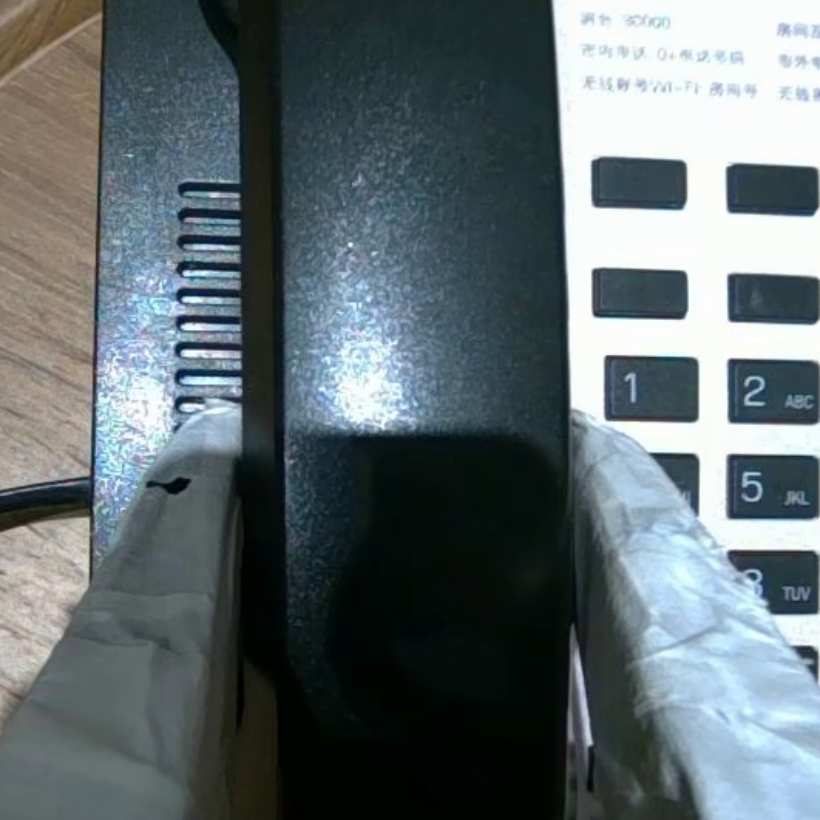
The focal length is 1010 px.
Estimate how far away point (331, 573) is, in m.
0.096
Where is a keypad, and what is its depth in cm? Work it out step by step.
Pixel: (775, 383)
Edges: (729, 392), (817, 392)
Size in the image = 817 − 729 = 88 px
Actual size ≈ 1.4 cm
Depth = focal length × actual size ÷ size in the image = 1010 × 1.4 ÷ 88 = 16.1 cm
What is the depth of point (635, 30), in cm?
15.9
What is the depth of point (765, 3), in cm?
16.0
